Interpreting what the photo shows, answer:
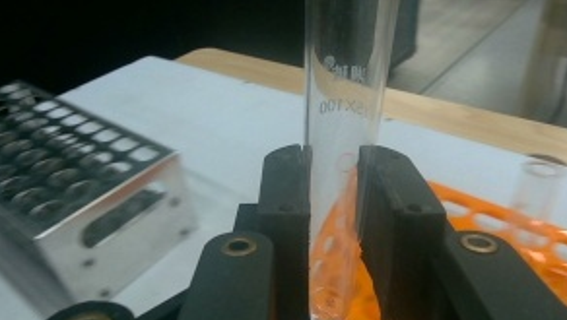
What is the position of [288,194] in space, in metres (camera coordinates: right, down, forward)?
(0.001, 0.007, 0.082)

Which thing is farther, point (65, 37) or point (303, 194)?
point (65, 37)

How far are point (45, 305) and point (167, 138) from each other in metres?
0.209

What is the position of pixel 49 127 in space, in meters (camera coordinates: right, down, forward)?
(-0.184, -0.026, 0.343)

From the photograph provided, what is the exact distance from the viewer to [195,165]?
0.409 metres

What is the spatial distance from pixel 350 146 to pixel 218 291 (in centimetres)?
3.5

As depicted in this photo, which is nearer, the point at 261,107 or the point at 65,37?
the point at 261,107

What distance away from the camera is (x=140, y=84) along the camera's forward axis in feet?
1.880

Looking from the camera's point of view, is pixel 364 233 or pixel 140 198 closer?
pixel 364 233

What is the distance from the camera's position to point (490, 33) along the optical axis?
97.03 inches

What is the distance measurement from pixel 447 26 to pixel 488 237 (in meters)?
2.846

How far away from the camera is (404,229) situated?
76 mm

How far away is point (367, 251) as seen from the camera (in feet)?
0.297

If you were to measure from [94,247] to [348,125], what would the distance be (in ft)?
0.791

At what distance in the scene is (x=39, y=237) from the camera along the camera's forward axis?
23.8cm

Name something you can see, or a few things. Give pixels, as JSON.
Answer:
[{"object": "clear glass test tube", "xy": [342, 99]}]

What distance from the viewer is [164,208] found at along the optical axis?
0.303 metres

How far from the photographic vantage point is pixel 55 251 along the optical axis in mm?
247
